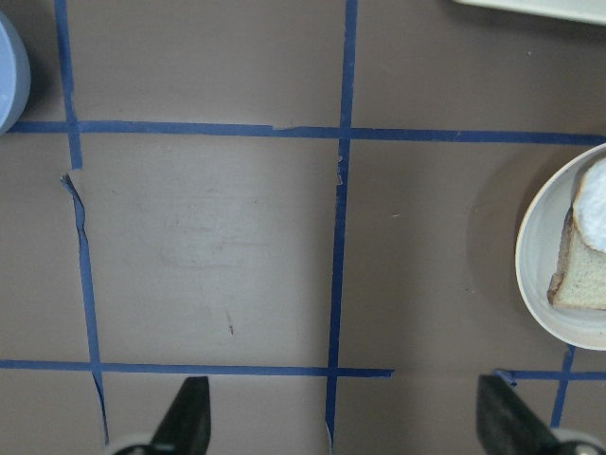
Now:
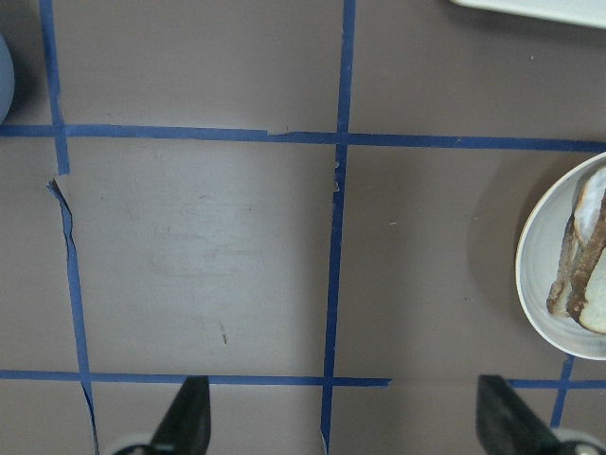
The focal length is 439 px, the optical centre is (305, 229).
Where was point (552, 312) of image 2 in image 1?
[552, 303]
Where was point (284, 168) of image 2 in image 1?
[289, 162]
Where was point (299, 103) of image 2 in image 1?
[303, 99]
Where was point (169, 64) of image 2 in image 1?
[178, 62]
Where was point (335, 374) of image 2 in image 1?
[339, 365]
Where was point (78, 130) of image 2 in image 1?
[90, 126]
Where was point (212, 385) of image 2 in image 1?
[218, 377]
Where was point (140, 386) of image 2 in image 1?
[149, 376]
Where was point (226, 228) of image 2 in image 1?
[233, 221]
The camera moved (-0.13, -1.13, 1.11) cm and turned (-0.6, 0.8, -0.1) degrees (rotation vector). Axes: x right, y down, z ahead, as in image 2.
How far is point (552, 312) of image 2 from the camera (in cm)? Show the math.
Match in image 1: (552, 303)
Lens distortion: small
Corrected for the turn = (552, 303) rotated by (0.6, -0.8, 0.1) degrees = (543, 298)
Disparity in y = 298 - 312 = -14 px
Pixels from centre = 298 - 229 = 69 px
Depth = (focal length · move down - pixels from centre · move ahead) / disparity = (439 · (-1.13) - 69 · 1.11) / (-14) = (-496.07 - 76.59) / (-14) = -572.66 / (-14) = 40.9 cm
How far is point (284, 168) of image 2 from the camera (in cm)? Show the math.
Match in image 1: (289, 162)
Lens distortion: small
Corrected for the turn = (289, 162) rotated by (0.6, -0.8, 0.1) degrees = (283, 157)
Disparity in y = 157 - 168 = -11 px
Pixels from centre = 157 - 229 = -72 px
Depth = (focal length · move down - pixels from centre · move ahead) / disparity = (439 · (-1.13) - (-72) · 1.11) / (-11) = (-496.07 - (-79.92)) / (-11) = -416.15 / (-11) = 37.8 cm
